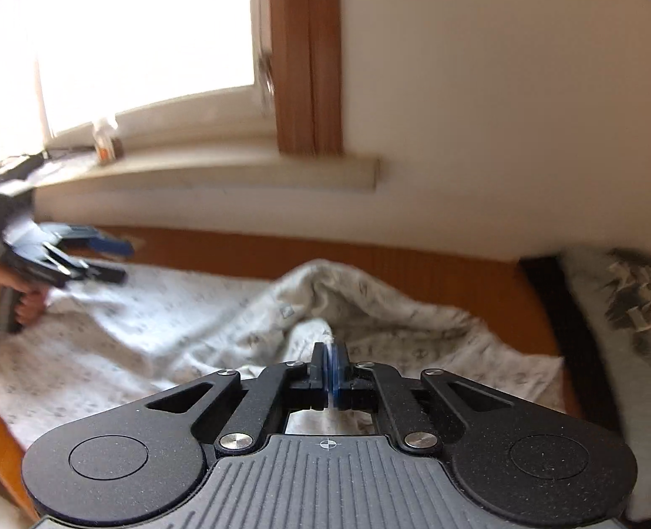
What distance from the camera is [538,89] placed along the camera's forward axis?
22.9cm

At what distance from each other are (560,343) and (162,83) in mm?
657

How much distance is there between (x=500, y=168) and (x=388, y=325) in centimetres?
21.2

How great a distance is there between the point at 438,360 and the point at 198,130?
0.447 meters

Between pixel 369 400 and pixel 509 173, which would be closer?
pixel 369 400

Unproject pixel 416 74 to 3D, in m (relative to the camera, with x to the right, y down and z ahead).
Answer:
(0.087, -0.184, 0.250)

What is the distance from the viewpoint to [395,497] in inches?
1.50

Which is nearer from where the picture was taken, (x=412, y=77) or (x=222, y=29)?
(x=412, y=77)

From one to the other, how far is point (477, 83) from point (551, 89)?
0.092 metres

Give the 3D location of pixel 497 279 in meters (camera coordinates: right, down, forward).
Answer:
(0.200, 0.018, 0.322)

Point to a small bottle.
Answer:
(104,141)

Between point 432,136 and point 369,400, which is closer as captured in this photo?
point 369,400

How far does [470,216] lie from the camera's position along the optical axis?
1.068 feet

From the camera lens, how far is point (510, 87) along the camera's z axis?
0.236 meters

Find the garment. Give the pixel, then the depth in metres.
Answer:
(154, 312), 0.268 metres

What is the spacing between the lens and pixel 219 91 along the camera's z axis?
0.384 m

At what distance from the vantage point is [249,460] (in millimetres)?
47

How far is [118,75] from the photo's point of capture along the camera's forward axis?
396 mm

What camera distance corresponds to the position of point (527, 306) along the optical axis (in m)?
0.286
